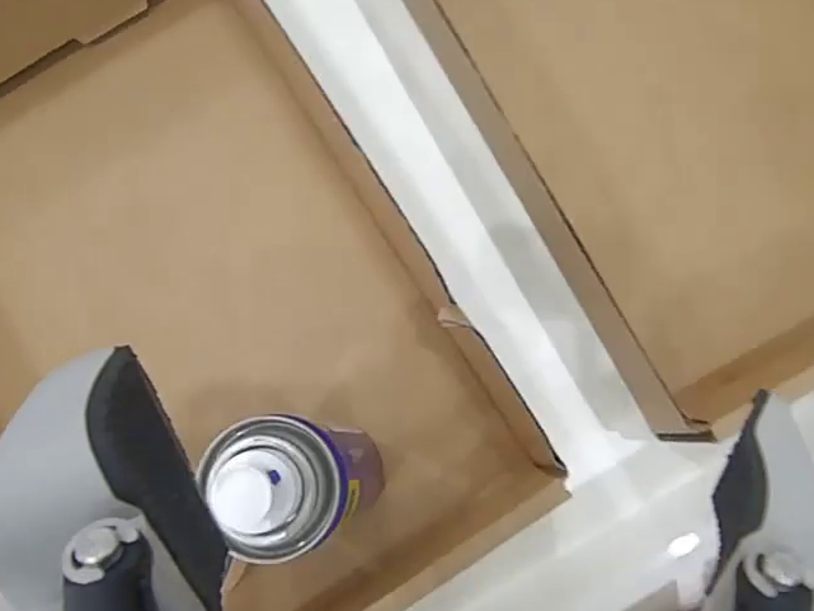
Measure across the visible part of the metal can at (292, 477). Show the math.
True size ≈ 4.1 cm
Edges: (260, 416), (325, 540)
Apparent size = √((325 - 260)² + (540 - 416)²) = 140 px
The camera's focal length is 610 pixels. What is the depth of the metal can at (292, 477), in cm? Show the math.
Distance from the camera = focal length · true size / apparent size = 610 · 4.1 / 140 = 17.9 cm
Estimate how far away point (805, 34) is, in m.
0.29
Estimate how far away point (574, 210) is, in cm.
28.3
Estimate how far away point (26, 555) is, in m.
0.09
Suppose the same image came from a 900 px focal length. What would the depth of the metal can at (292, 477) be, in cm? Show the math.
Distance from the camera = focal length · true size / apparent size = 900 · 4.1 / 140 = 26.4 cm
